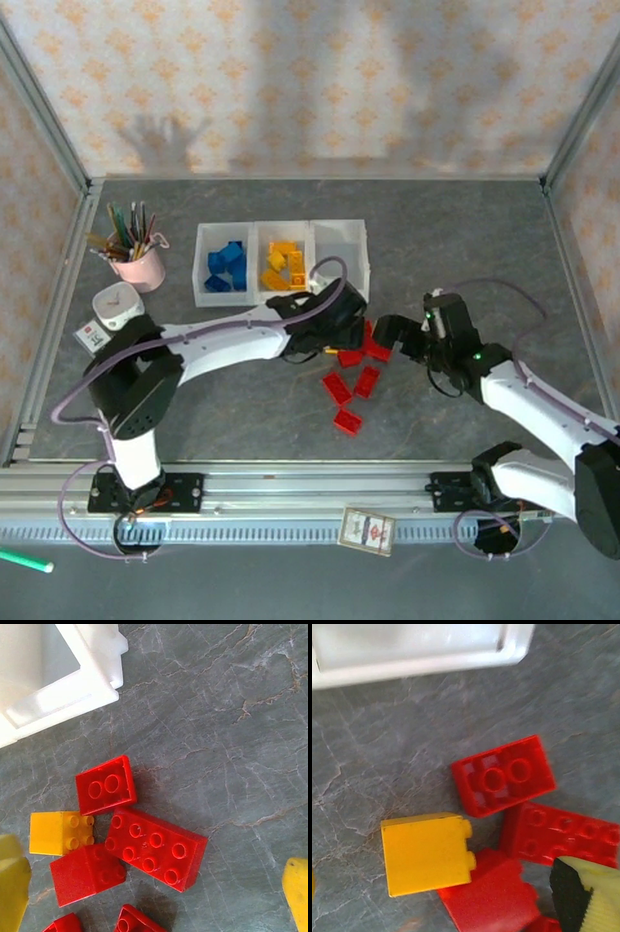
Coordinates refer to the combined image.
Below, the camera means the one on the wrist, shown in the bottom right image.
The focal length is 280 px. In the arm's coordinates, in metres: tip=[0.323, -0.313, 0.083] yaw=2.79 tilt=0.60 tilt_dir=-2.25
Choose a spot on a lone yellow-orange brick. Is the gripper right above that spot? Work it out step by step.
Lone yellow-orange brick: pixel (425, 854)
Going straight down, the gripper lands at: (412, 852)
Offset right in the picture ≈ 0.006 m
Offset up in the picture ≈ -0.002 m
Picture right, in the arm's axes = (cos(yaw), sin(yaw)) = (cos(2.79), sin(2.79)) = (-0.939, 0.344)
Picture up, in the arm's axes = (-sin(yaw), cos(yaw)) = (-0.344, -0.939)
Move = offset right · picture right + offset up · picture up = 0.006 · (-0.939, 0.344) + (-0.002) · (-0.344, -0.939) = (-0.005, 0.004) m
Target = tip + move = (0.323, -0.313) + (-0.005, 0.004) = (0.318, -0.309) m
Length of the move = √((-0.005)² + 0.004²) = 0.006 m
Lined up (within 0.02 m)? 0.006 < 0.02, so yes
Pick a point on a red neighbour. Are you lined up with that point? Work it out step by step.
Red neighbour: pixel (490, 900)
Going straight down, the gripper lands at: (412, 852)
Offset right in the picture ≈ 0.037 m
Offset up in the picture ≈ -0.025 m
Picture right, in the arm's axes = (cos(yaw), sin(yaw)) = (cos(2.79), sin(2.79)) = (-0.939, 0.344)
Picture up, in the arm's axes = (-sin(yaw), cos(yaw)) = (-0.344, -0.939)
Move = offset right · picture right + offset up · picture up = 0.037 · (-0.939, 0.344) + (-0.025) · (-0.344, -0.939) = (-0.026, 0.036) m
Target = tip + move = (0.323, -0.313) + (-0.026, 0.036) = (0.297, -0.277) m
Length of the move = √((-0.026)² + 0.036²) = 0.044 m
Lined up (within 0.02 m)? 0.044 ≥ 0.02, so no
